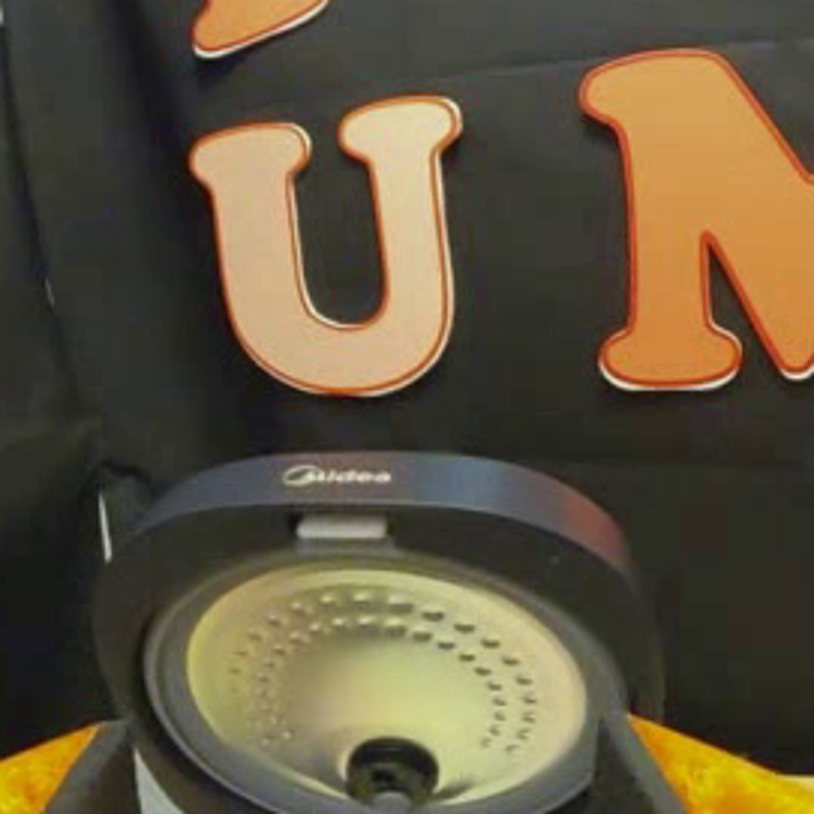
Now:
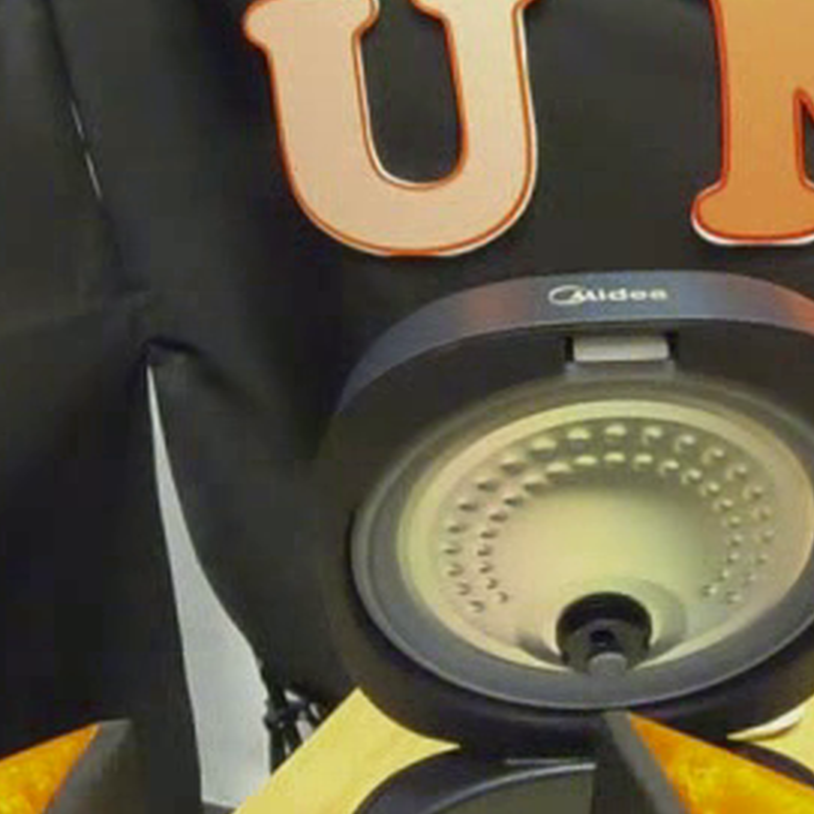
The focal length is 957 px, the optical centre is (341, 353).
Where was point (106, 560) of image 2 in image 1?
[49, 657]
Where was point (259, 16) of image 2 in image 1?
[203, 154]
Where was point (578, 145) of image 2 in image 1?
[492, 290]
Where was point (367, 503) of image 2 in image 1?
[148, 645]
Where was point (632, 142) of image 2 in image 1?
[543, 287]
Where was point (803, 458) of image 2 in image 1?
[548, 631]
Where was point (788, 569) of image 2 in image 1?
[558, 729]
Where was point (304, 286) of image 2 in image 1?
[249, 419]
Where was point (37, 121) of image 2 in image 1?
[0, 244]
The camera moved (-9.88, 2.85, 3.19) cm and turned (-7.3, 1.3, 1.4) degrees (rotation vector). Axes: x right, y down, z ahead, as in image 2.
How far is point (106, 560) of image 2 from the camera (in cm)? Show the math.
In image 1: (49, 657)
Lens distortion: too large to triangulate
Estimated depth ≈ 117.2 cm
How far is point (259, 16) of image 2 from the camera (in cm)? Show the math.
In image 1: (203, 154)
Lens distortion: too large to triangulate
Estimated depth ≈ 101.9 cm
